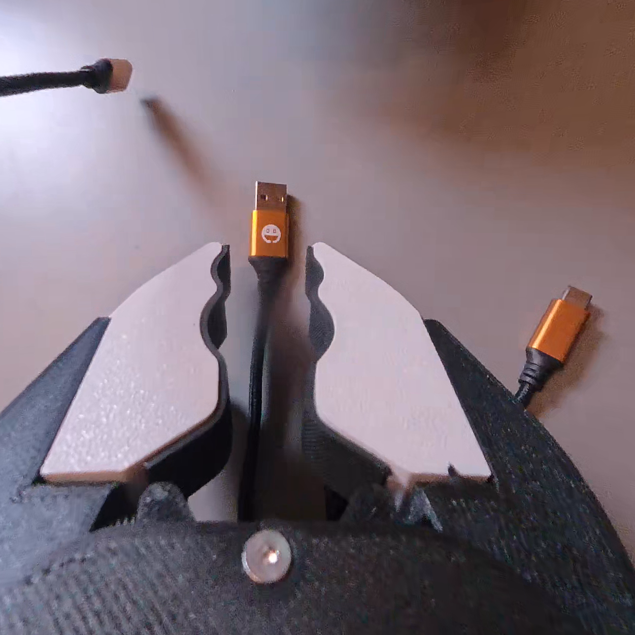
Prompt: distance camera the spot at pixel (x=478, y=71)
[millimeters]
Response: 169 millimeters

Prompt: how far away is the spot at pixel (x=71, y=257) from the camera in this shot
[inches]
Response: 5.8 inches

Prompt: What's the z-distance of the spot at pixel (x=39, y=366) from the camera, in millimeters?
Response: 142 millimeters

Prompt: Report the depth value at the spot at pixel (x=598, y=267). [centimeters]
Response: 16.3 centimeters

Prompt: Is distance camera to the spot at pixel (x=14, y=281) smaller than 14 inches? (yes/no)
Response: yes

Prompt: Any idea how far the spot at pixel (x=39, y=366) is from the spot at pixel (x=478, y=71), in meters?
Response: 0.209 meters

